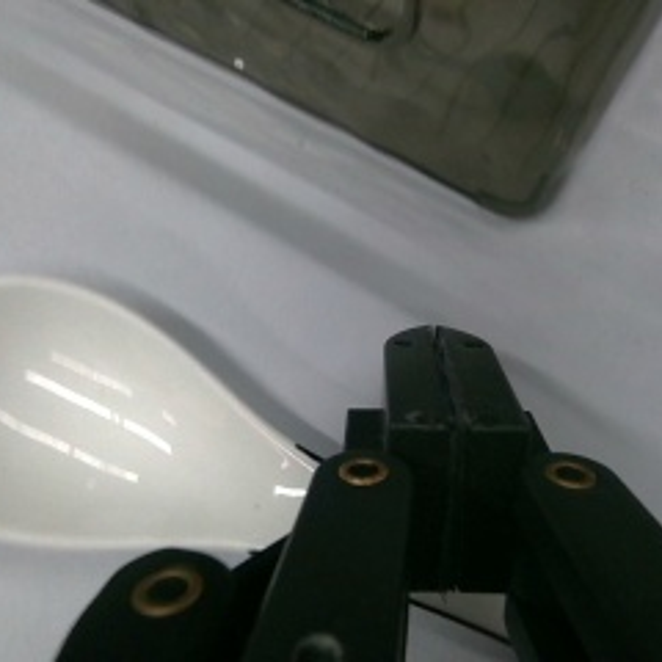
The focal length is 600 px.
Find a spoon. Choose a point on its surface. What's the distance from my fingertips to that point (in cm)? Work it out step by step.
Where the fingertips would meet: at (419, 366), depth ≈ 11.2 cm
Spoon: at (56, 434), depth ≈ 9.4 cm
Ahead = object depth - fingertip depth = 9.4 - 11.2 = -1.8 cm
Right of the fingertips ≈ -5.8 cm
Down from the fingertips ≈ 1.0 cm
Straight-line distance = √(ahead² + right² + down²) = √((-1.8)² + (-5.8)² + 1.0²) = 6.2 cm
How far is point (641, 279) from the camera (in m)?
0.13
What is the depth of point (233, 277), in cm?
12.5
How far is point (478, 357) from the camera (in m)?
0.09
